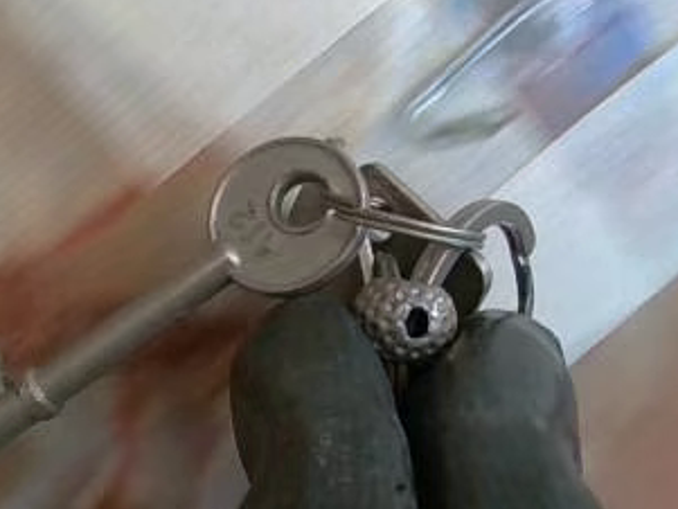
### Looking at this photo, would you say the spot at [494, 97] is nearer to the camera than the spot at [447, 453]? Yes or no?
No

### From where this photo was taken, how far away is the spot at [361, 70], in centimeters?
12.4

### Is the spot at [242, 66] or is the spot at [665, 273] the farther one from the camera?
spot at [665, 273]

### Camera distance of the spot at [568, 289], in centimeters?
14.9

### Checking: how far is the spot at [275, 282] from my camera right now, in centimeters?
10.9

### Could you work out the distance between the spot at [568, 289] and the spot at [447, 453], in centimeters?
8.3

